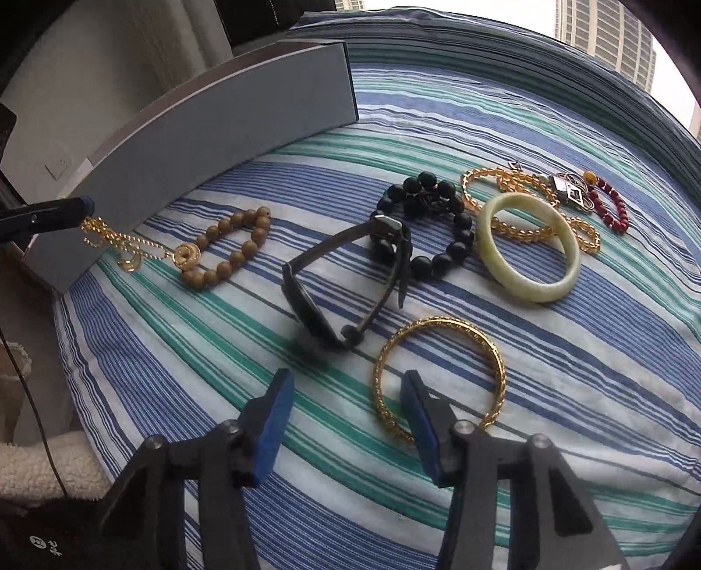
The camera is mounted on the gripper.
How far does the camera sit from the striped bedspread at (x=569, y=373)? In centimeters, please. Its depth is about 12.2 cm.
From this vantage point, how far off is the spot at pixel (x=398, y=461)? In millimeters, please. About 122 mm.
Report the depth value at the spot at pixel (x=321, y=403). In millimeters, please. It's about 143 mm away.
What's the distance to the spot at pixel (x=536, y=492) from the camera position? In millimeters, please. About 46 mm from the camera.
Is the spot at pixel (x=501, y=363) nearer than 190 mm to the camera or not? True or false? true
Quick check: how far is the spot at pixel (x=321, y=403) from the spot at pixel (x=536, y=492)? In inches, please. Approximately 4.6 in.
